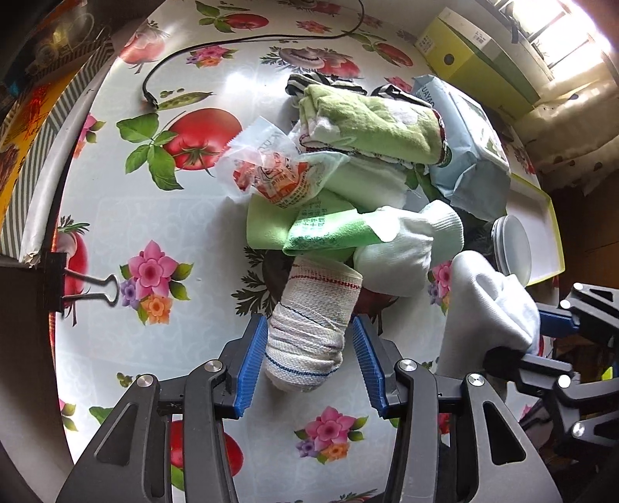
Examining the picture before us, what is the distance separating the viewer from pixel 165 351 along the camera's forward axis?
134mm

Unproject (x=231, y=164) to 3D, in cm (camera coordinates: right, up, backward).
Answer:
(-4.7, 5.9, -13.3)

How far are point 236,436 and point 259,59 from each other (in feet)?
1.19

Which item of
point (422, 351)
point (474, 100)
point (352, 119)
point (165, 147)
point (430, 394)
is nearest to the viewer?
point (430, 394)

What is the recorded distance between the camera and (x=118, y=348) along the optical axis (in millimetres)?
124

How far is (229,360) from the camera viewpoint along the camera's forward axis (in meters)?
0.08

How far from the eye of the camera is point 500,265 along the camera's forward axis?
153mm

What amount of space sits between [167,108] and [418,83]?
10.94 inches

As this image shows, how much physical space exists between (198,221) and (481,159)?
24.5 centimetres

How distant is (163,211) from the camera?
0.15m

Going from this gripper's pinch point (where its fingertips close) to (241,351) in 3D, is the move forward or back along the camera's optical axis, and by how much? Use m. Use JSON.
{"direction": "back", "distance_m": 0.042}

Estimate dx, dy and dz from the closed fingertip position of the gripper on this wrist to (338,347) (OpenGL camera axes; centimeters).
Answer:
(1.7, -1.4, 0.5)

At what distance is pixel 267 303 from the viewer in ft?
0.52

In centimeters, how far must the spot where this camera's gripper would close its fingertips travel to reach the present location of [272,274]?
4.7

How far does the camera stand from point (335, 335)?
0.12m

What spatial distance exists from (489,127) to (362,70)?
0.17 metres

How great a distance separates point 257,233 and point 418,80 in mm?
268

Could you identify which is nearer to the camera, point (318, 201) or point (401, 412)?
point (401, 412)

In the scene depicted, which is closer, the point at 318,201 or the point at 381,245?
the point at 381,245

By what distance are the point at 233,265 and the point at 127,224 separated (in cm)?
9.2

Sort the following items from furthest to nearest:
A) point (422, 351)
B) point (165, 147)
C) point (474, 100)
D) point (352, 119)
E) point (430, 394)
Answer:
point (474, 100)
point (422, 351)
point (165, 147)
point (352, 119)
point (430, 394)

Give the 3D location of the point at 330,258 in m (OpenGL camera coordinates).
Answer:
(0.012, 0.001, -0.126)

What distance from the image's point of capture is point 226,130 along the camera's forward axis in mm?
171

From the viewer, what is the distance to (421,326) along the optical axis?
0.603ft

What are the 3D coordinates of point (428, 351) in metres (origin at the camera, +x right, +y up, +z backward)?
(0.108, -0.082, -0.182)

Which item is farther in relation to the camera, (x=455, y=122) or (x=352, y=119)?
(x=455, y=122)

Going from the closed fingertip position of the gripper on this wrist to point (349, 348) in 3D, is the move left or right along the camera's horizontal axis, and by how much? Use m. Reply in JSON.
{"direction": "right", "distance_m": 0.031}
